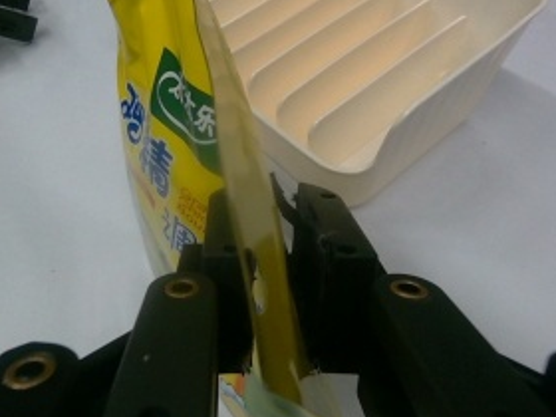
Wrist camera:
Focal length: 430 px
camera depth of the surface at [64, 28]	386 mm.
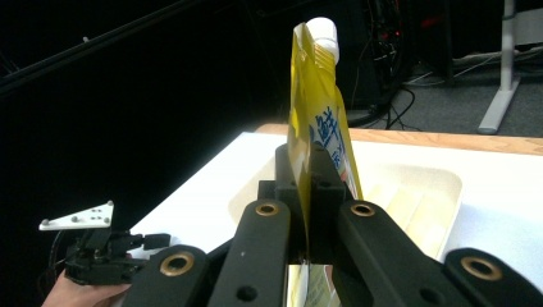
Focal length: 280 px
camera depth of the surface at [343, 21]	1427 mm.
